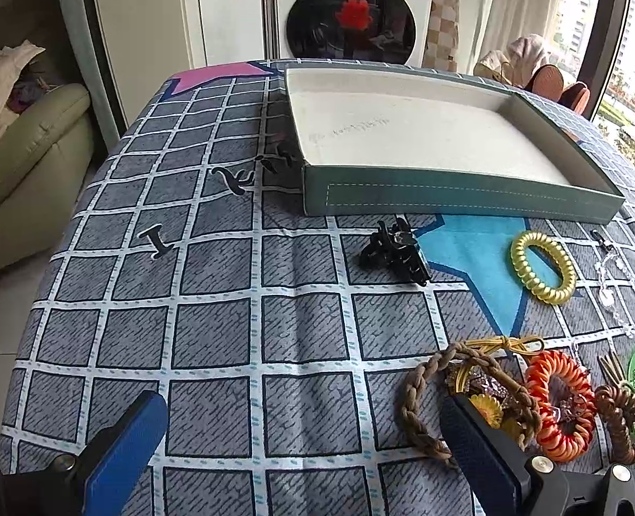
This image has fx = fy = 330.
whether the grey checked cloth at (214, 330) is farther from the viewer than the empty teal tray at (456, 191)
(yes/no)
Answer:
no
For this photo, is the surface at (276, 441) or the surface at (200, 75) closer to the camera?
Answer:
the surface at (276, 441)
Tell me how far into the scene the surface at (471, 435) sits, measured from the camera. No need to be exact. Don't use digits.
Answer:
eight centimetres
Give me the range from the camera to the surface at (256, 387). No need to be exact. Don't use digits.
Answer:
twelve centimetres
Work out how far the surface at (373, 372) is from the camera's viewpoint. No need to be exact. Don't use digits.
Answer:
thirteen centimetres
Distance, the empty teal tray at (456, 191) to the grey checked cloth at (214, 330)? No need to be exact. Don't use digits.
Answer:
sixteen centimetres
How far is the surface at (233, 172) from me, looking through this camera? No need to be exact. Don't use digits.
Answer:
twenty-two centimetres
